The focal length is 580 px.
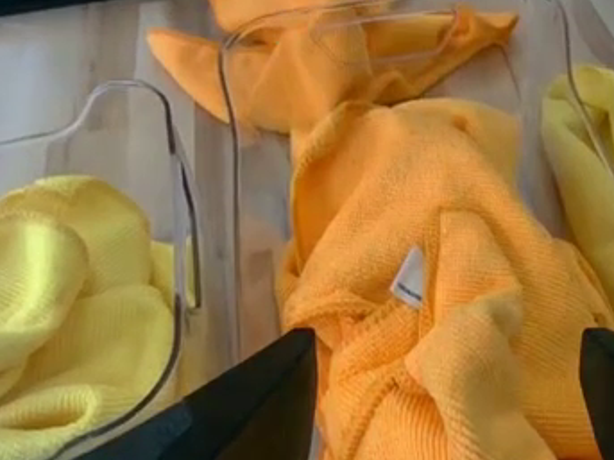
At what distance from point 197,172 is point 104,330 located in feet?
0.56

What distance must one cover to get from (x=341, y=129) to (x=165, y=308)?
11.0 cm

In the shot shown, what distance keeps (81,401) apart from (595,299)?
199mm

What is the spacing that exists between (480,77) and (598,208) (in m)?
0.15

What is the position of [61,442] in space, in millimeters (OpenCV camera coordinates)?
(-76, 68, 194)

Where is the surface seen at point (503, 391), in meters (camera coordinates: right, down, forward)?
(0.060, 0.049, 0.167)

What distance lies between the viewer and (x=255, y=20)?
43.2 cm

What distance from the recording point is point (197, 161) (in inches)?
15.63

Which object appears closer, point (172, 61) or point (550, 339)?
point (550, 339)

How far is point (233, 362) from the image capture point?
1.021ft

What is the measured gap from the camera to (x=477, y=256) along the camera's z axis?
0.21 metres

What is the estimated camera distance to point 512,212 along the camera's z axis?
0.22 meters

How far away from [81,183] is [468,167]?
166 millimetres

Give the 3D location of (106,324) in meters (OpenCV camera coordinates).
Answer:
(-0.077, 0.038, 0.241)

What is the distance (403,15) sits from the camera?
37.7 centimetres

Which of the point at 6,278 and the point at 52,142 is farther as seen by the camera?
the point at 52,142

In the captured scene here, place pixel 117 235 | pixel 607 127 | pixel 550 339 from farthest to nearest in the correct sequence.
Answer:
pixel 607 127 → pixel 117 235 → pixel 550 339

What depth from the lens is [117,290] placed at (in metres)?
0.25

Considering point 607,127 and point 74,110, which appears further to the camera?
point 74,110

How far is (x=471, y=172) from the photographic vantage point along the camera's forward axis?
0.765 ft

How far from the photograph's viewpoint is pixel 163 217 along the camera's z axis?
1.232 feet

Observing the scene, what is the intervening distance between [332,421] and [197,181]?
220 mm

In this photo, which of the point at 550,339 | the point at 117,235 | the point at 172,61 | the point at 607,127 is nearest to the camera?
the point at 550,339
